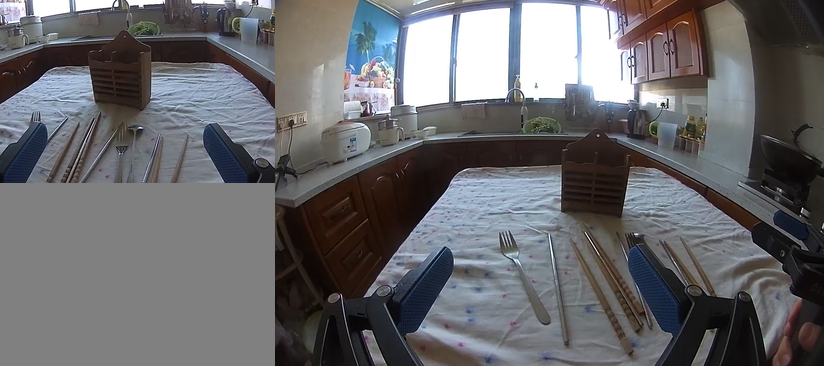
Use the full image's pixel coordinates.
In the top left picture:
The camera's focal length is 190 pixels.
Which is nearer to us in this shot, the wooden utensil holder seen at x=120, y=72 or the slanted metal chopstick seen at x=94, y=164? The slanted metal chopstick
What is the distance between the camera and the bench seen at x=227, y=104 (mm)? Roughly 417 mm
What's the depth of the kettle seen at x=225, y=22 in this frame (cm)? Roughly 132.3 cm
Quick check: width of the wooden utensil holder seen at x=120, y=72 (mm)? Roughly 158 mm
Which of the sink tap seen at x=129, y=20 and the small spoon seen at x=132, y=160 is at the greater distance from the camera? The sink tap
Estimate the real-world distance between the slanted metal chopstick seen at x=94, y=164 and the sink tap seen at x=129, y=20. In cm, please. Roughly 170.2 cm
